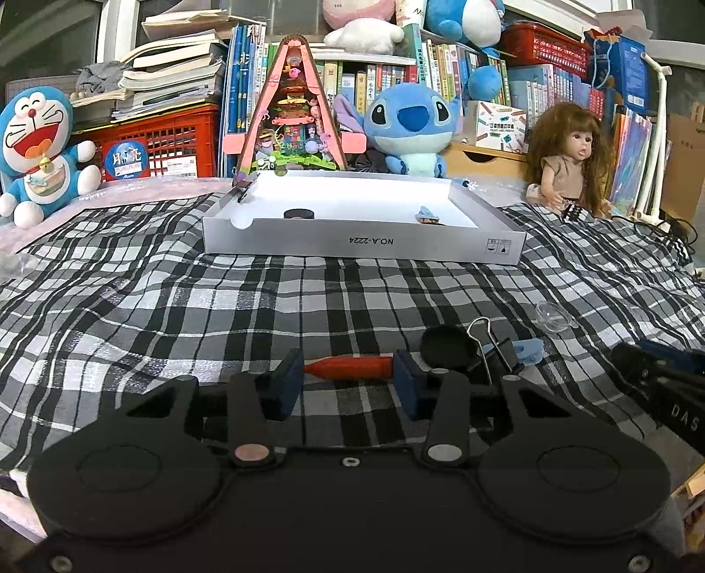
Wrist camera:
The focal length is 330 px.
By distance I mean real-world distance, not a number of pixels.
(1) Checking: how far is the point at column 544, row 362 from the point at column 79, row 235? No need to be exact.
Solution: 48 centimeters
(2) Checking: how far is the point at column 124, row 304 from the point at column 413, row 57? No need to be exact.
Solution: 63 centimeters
(3) Checking: how far is the point at column 430, row 61 from the point at column 556, row 187? No need to be exact.
Solution: 35 centimeters
(4) Please tell me the depth of the point at column 430, row 61 as seen from the camera. No need to be exact.
Solution: 55 centimeters
(5) What's the distance to the point at column 419, row 210 from the camera position? No need to be exact.
Solution: 41 centimeters
(6) Estimate depth: the point at column 124, row 304. No need to be exact.
Solution: 20 centimeters
